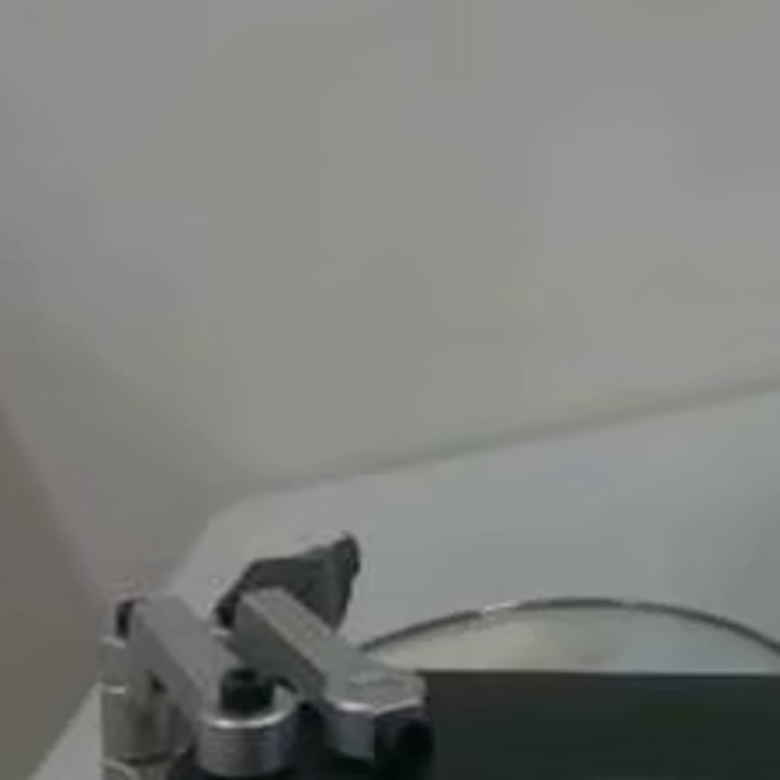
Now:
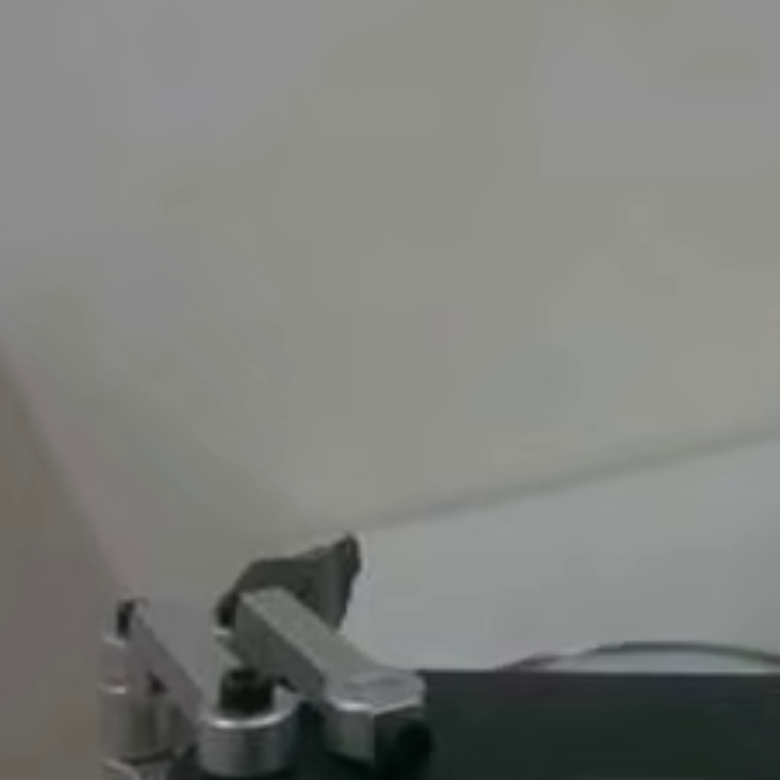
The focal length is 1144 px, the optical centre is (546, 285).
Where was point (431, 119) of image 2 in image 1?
[384, 71]
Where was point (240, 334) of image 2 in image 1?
[187, 284]
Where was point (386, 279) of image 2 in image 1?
[335, 232]
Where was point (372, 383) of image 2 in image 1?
[320, 336]
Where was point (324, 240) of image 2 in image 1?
[273, 191]
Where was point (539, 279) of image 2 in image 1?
[489, 236]
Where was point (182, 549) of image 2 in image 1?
[125, 499]
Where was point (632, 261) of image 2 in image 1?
[583, 221]
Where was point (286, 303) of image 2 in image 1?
[233, 253]
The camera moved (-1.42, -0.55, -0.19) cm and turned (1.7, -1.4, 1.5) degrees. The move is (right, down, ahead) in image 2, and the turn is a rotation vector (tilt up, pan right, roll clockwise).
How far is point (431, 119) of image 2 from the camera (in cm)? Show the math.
In image 1: (384, 71)
Lens distortion: small
With the camera's turn undone = (384, 71) rotated by (-1.7, 1.4, -1.5) degrees = (408, 110)
Disparity in x = 408 − 431 = -23 px
Pixels from centre = 408 − 546 = -138 px
Depth = (focal length × move right − pixels from centre × move ahead) ÷ disparity = (1144 × (-1.42) − (-138) × (-0.19)) ÷ (-23) = (-1624.48 − 26.22) ÷ (-23) = -1650.7 ÷ (-23) = 71.8 cm
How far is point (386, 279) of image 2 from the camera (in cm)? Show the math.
In image 1: (335, 232)
Lens distortion: small
With the camera's turn undone = (335, 232) rotated by (-1.7, 1.4, -1.5) degrees = (363, 271)
Disparity in x = 363 − 386 = -23 px
Pixels from centre = 363 − 546 = -183 px
Depth = (focal length × move right − pixels from centre × move ahead) ÷ disparity = (1144 × (-1.42) − (-183) × (-0.19)) ÷ (-23) = (-1624.48 − 34.77) ÷ (-23) = -1659.25 ÷ (-23) = 72.1 cm
